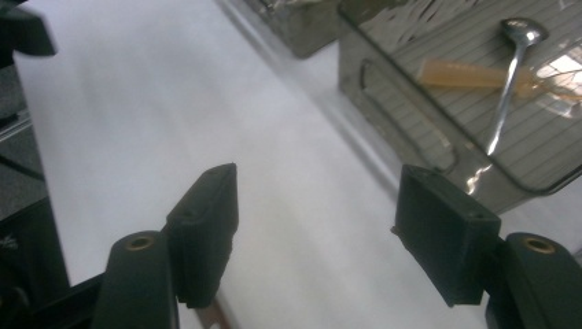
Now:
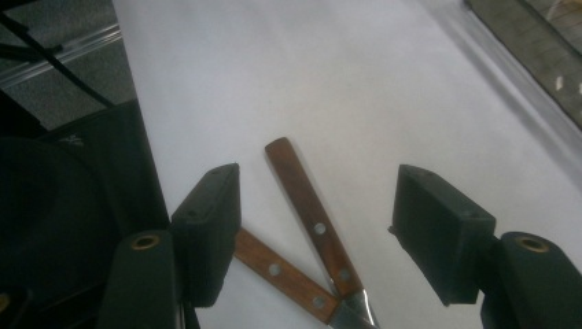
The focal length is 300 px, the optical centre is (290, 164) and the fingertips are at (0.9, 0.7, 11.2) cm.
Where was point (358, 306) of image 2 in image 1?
out of view
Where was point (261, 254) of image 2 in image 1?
out of view
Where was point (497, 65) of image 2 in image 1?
[370, 145]
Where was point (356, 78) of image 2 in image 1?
[250, 168]
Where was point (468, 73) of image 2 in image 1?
[346, 155]
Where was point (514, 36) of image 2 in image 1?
[381, 115]
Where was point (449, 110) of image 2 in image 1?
[330, 193]
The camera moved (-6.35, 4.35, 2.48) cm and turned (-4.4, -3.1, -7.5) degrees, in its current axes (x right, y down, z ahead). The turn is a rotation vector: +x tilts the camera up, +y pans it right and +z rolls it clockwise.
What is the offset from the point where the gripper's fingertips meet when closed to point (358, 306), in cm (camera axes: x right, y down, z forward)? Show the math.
Same point in image 1: out of view, so can't triangulate
Estimated depth ≈ 15.1 cm
Right of the camera = (x - centre x) · depth / focal length = (358 - 290) · 15.1 / 300 = 3.4 cm
Down from the camera = (y - centre y) · depth / focal length = (306 - 164) · 15.1 / 300 = 7.1 cm
Offset = (right, down, depth) - fingertips = (3.4, 7.1, 15.1) - (0.9, 0.7, 11.2) = (2.5, 6.4, 3.9) cm
Between the fingers? no
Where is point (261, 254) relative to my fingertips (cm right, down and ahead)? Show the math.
Same point in image 1: out of view, so can't triangulate
Estimated depth ≈ 16.1 cm
Right of the camera = (x - centre x) · depth / focal length = (261 - 290) · 16.1 / 300 = -1.6 cm
Down from the camera = (y - centre y) · depth / focal length = (254 - 164) · 16.1 / 300 = 4.8 cm
Offset = (right, down, depth) - fingertips = (-1.6, 4.8, 16.1) - (0.9, 0.7, 11.2) = (-2.5, 4.1, 4.9) cm
Between the fingers? no
